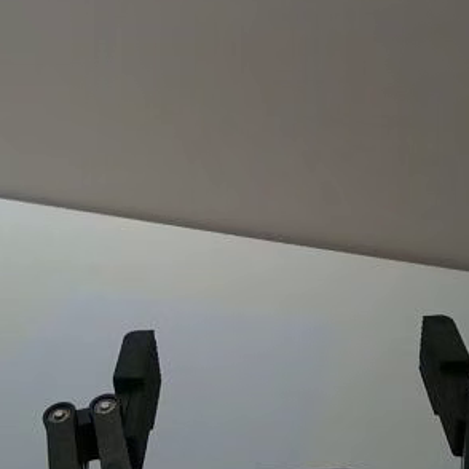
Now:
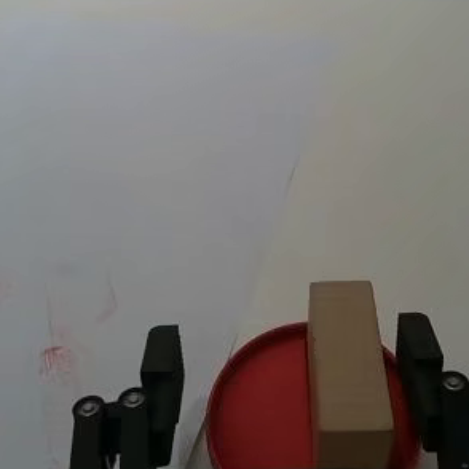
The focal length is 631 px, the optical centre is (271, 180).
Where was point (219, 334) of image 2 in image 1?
out of view
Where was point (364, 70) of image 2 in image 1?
[350, 351]
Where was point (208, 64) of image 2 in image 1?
[229, 339]
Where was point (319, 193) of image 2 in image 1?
[322, 455]
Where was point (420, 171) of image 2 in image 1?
[398, 439]
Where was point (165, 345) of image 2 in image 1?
on the gripper
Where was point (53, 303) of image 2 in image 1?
out of view
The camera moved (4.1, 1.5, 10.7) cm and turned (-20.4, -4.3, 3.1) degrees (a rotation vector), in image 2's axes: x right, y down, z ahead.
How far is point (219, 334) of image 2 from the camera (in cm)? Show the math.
In image 1: out of view, so can't triangulate
Estimated depth ≈ 23.0 cm
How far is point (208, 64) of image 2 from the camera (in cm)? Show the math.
In image 1: (229, 339)
Lens distortion: small
With the camera's turn undone = (229, 339) rotated by (20.4, 4.3, -3.1) degrees = (280, 111)
Shift in x = 280 - 208 = 72 px
Pixels from centre = 280 - 271 = 9 px
Depth = (focal length * move right - pixels from centre * move ahead) / shift = (631 * 4.1 - 9 * 10.7) / 72 = (2587.1 - 96.3) / 72 = 2490.8 / 72 = 34.6 cm
